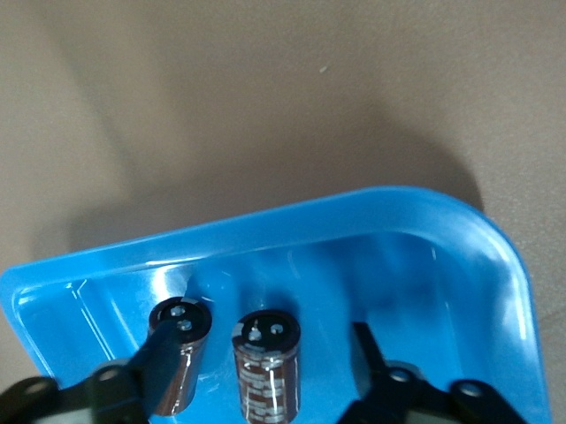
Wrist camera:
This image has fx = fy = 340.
**Question:** How far from the tips of my gripper is the upright dark electrolytic capacitor (inches)? Round it. Format: JSON
**Answer:** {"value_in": 1}

